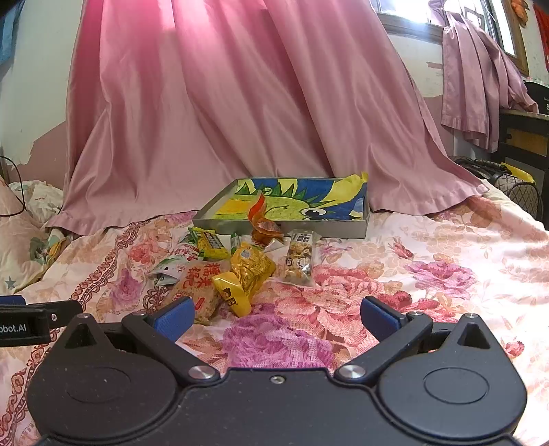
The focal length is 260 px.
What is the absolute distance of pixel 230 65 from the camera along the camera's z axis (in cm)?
55.2

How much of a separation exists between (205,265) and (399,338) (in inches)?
12.91

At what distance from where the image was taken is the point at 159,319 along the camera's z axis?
0.303 feet

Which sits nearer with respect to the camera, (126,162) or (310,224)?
(310,224)

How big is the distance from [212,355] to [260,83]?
2.159 ft

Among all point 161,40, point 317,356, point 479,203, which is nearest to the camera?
point 317,356

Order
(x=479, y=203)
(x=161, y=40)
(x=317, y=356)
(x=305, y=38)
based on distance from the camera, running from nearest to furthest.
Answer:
(x=317, y=356) < (x=479, y=203) < (x=305, y=38) < (x=161, y=40)

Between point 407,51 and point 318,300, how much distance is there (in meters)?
0.841

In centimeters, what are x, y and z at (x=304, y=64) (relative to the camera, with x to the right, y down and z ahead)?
(6.5, -42.4, 52.4)

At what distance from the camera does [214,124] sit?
65.8 cm

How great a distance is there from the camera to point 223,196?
64.4 centimetres

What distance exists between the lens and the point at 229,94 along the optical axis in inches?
22.99

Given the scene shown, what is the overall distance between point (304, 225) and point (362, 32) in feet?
1.826

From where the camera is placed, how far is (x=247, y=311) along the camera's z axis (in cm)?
31.7

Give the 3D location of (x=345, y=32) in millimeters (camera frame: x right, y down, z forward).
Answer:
(185, -559, 516)

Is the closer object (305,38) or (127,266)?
(127,266)

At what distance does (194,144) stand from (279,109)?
27.7cm

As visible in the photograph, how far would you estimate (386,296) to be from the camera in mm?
303

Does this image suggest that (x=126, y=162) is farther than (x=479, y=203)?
Yes

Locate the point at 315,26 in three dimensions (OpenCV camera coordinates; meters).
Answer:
(0.098, -0.538, 0.488)

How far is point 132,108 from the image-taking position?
0.591m

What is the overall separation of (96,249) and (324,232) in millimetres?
506

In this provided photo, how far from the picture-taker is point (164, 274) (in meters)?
0.390
